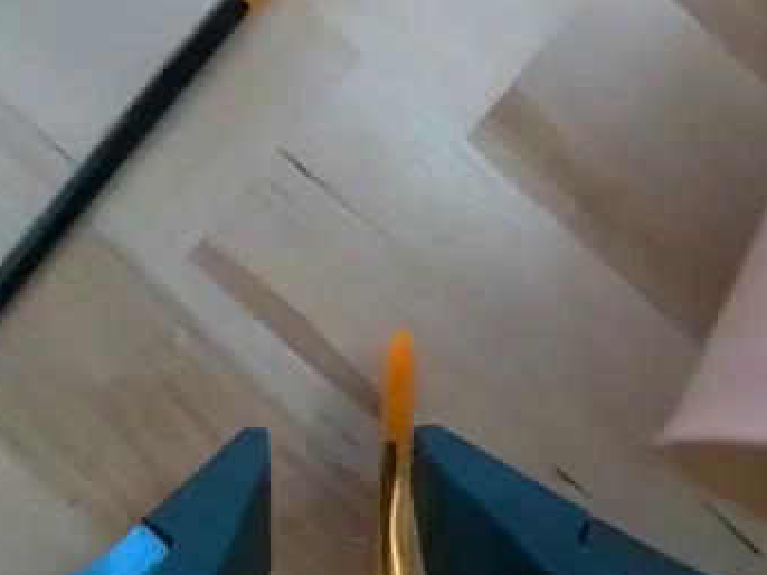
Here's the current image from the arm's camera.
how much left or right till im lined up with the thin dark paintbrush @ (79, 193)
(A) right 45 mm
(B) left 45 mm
(B) left 45 mm
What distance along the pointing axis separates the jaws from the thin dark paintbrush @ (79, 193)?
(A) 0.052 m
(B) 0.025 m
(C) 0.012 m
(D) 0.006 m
(B) 0.025 m
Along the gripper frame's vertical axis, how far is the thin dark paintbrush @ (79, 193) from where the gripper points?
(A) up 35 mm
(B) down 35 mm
(A) up 35 mm
